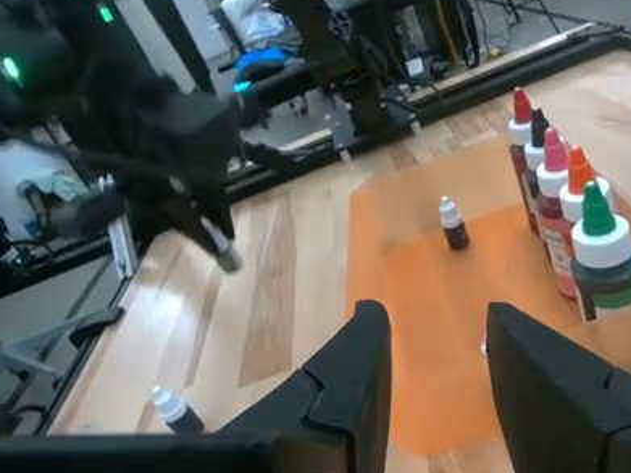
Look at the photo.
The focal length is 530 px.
Query: Which of the gripper's sides, right or left, faces the small bottle at [607, 265] from the wrist camera's view?
Result: right
Query: Would the lens need a longer focus distance for the white cap at [449, 212] than for the small bottle at [607, 265]?
Result: yes
Query: Quick one: tapping the white cap at [449, 212] to move it farther from the small bottle at [607, 265]. right or left side, as seen in the image?
Result: right
Query: If the image were rotated a full 360 degrees, which side would the white cap at [449, 212] be on, left or right?
Result: right
Query: Does the small bottle at [607, 265] fail to be farther from the camera than the white cap at [449, 212]?
Result: yes
